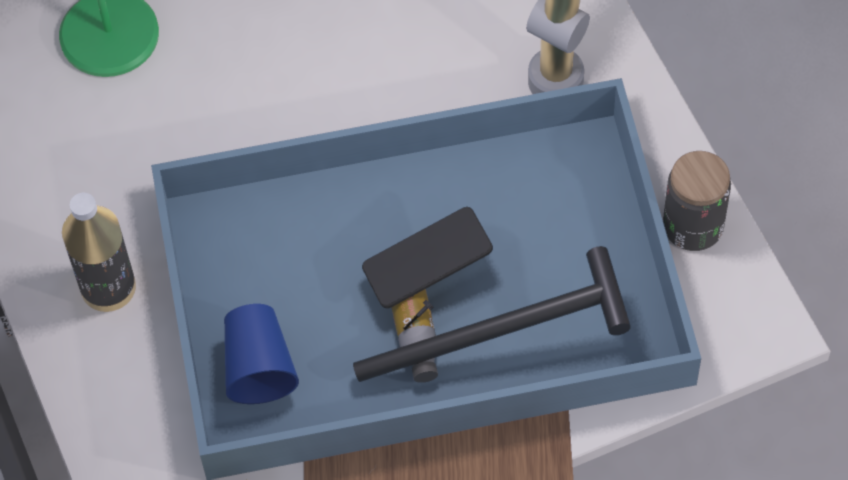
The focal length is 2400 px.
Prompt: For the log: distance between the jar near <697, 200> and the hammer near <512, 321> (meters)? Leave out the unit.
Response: 0.27

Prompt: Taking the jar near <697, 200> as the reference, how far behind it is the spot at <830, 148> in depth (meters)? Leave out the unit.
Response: 1.25

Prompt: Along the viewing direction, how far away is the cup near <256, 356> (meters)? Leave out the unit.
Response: 2.84

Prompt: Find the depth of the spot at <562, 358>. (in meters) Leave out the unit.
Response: 2.92

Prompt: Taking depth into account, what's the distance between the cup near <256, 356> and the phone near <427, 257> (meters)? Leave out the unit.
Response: 0.25

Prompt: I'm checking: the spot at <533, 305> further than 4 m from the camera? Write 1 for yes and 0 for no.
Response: 0

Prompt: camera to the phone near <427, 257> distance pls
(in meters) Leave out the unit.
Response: 2.92

